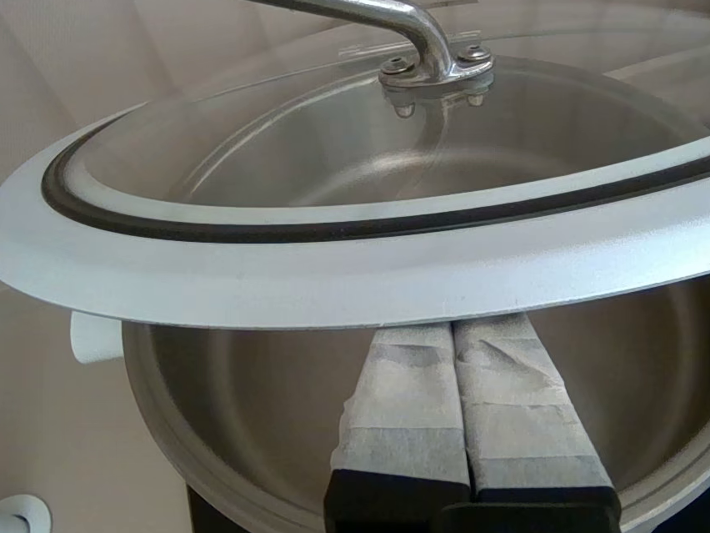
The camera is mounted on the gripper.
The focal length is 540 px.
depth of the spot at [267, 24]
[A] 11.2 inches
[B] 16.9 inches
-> [B] 16.9 inches
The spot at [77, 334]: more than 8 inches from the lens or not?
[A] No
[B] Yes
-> [B] Yes
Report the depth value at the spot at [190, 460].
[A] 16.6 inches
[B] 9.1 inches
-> [B] 9.1 inches
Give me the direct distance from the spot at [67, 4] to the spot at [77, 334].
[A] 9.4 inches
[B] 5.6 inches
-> [A] 9.4 inches
